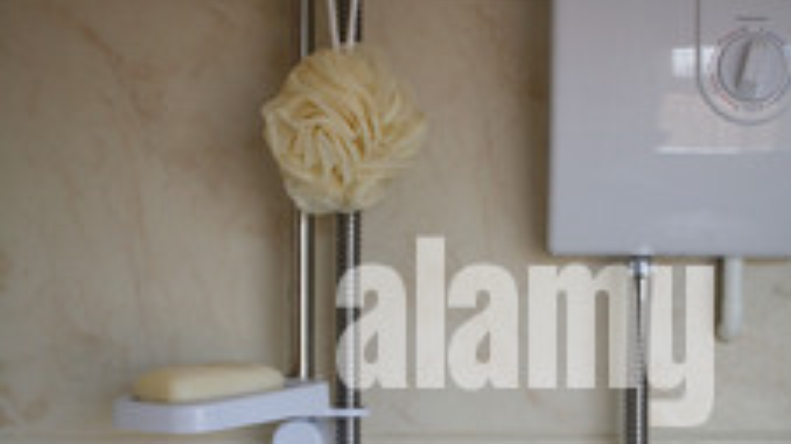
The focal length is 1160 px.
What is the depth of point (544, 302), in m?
0.943
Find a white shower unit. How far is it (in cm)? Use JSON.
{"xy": [687, 47], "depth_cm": 85.5}
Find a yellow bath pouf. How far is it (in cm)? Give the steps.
Position in the image: (341, 131)
Edge pixels: (320, 211), (365, 43)
Apparent size = sqrt((365 - 320)**2 + (211 - 43)**2) = 174 px
Real size ~ 12.3 cm
Distance from the camera = focal length * real size / apparent size = 1160 * 12.3 / 174 = 82.0 cm
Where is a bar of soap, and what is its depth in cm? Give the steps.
Position in the image: (204, 382)
Edge pixels: (134, 386), (281, 375)
Apparent size = sqrt((281 - 134)**2 + (386 - 375)**2) = 147 px
Real size ~ 10.0 cm
Distance from the camera = focal length * real size / apparent size = 1160 * 10.0 / 147 = 78.9 cm
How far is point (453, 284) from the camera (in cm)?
94.1
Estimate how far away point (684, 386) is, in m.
0.945
